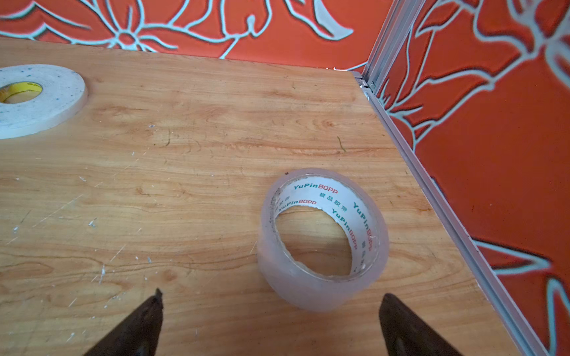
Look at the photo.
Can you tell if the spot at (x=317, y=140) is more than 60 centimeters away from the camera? No
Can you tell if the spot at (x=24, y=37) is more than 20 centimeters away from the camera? Yes
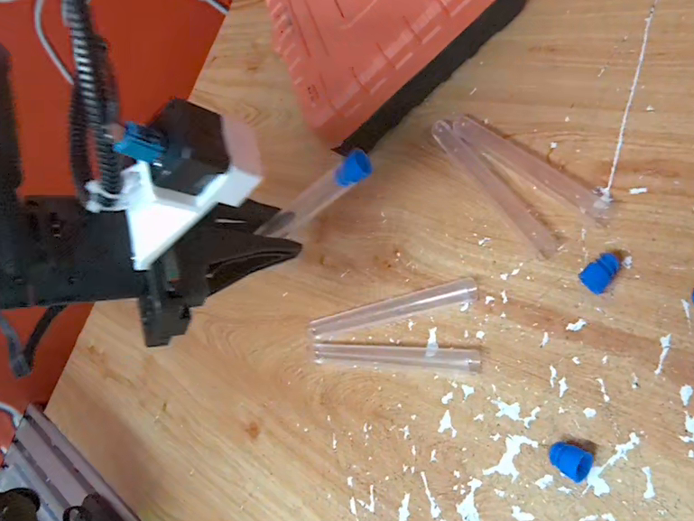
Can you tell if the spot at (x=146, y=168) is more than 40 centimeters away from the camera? No
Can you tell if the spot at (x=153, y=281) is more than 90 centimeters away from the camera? No
